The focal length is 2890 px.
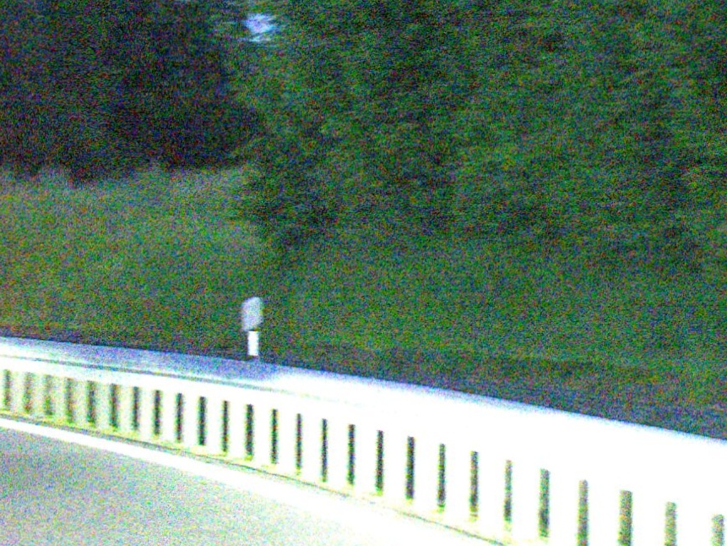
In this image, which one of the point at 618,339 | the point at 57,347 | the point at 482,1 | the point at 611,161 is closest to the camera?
the point at 618,339

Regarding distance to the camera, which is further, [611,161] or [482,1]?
[482,1]

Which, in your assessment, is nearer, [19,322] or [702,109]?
[702,109]

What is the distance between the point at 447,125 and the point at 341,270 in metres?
2.00

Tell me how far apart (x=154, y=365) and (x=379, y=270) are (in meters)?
3.14

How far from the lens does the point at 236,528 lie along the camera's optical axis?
54.3ft

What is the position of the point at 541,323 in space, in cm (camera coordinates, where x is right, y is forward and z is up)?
(124, 2013, -35)

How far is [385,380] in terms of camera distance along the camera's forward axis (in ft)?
70.1

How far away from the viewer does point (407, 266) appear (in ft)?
85.2

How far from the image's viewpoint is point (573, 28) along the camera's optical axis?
24042 millimetres

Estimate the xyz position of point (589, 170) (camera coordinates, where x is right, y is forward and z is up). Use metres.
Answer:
(1.84, 23.47, 0.83)

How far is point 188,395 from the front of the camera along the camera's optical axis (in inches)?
915

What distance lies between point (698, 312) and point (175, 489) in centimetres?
368

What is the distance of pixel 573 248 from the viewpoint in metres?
25.0

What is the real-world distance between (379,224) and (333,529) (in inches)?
456

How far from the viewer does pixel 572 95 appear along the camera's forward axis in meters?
24.1

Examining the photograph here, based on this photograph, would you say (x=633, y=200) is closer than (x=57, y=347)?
Yes

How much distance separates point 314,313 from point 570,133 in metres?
3.38

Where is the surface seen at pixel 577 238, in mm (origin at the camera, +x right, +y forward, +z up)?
(1849, 24990, 295)

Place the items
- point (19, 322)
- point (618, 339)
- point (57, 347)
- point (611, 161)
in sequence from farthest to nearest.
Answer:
point (19, 322), point (57, 347), point (611, 161), point (618, 339)

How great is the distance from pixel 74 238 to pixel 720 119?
16834mm

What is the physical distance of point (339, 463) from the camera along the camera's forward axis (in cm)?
2212

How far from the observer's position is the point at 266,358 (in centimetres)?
2409
